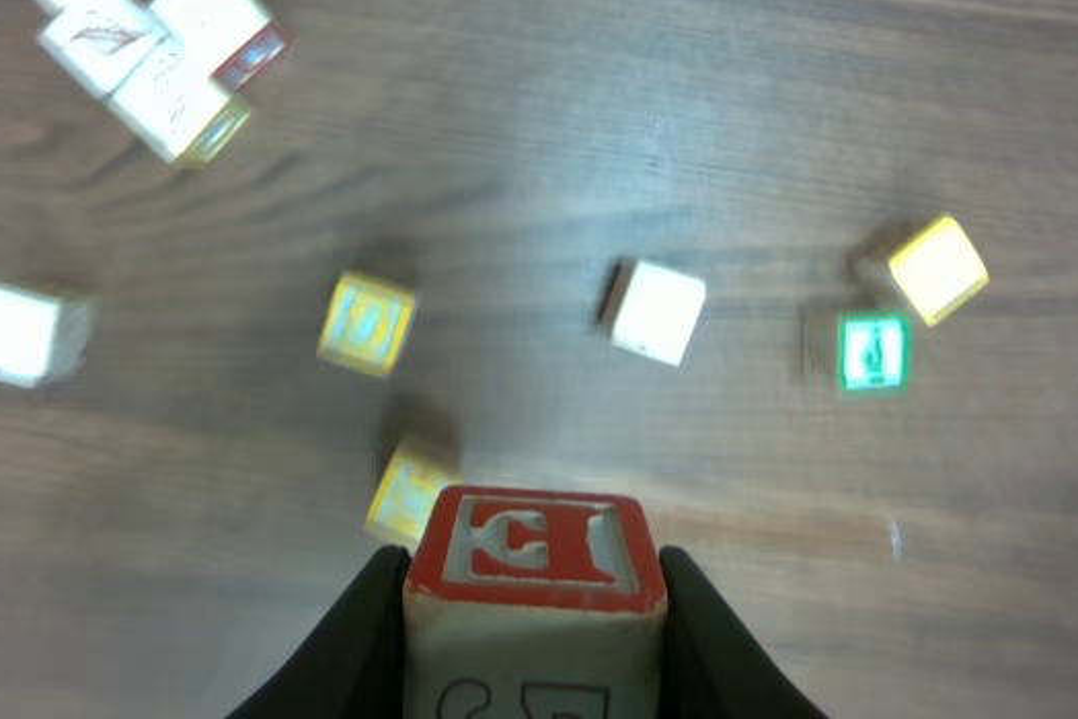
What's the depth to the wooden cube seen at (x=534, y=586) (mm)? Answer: around 78 mm
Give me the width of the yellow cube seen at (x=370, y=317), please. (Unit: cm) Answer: around 3.0 cm
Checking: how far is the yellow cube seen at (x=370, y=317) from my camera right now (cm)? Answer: around 25.5 cm
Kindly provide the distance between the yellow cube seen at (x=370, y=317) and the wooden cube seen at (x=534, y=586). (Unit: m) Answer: around 0.191 m
